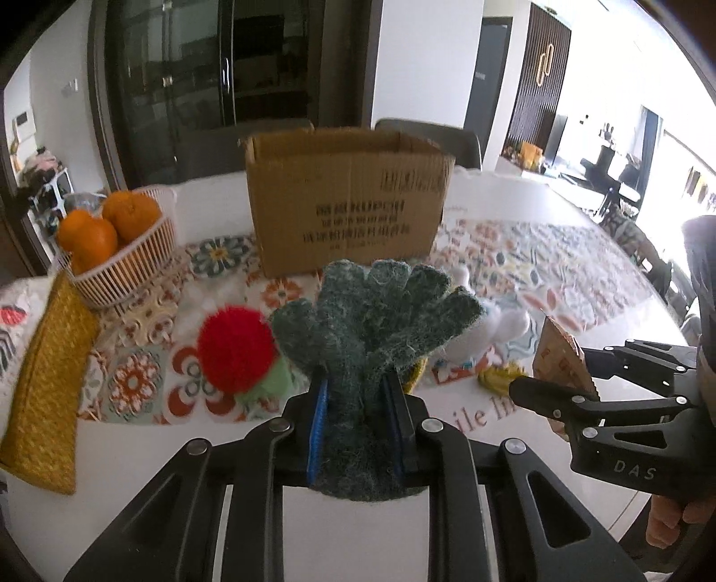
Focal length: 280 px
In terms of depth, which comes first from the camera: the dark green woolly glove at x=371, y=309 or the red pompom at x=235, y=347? The dark green woolly glove.
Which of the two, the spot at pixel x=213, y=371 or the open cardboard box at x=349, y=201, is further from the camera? The open cardboard box at x=349, y=201.
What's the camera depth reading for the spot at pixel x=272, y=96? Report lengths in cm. About 237.3 cm.
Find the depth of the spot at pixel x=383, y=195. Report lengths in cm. About 28.9 cm.
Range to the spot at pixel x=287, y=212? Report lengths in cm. About 27.1 cm.
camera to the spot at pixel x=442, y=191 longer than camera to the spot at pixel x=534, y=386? Yes.
